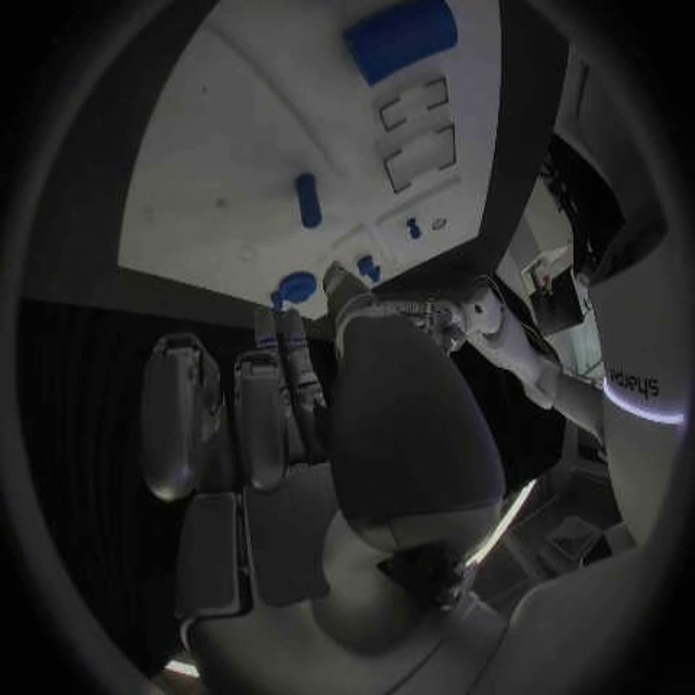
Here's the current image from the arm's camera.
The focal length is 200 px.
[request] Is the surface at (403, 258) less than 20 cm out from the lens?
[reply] no
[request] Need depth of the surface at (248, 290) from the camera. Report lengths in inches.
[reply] Close to 10.4 in.
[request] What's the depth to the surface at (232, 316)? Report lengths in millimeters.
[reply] It's roughly 330 mm from the lens.
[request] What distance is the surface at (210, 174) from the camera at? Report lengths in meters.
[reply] Approximately 0.102 m.
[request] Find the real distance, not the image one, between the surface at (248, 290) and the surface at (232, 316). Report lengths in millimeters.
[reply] It's about 96 mm.
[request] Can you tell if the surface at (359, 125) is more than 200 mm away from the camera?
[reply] no
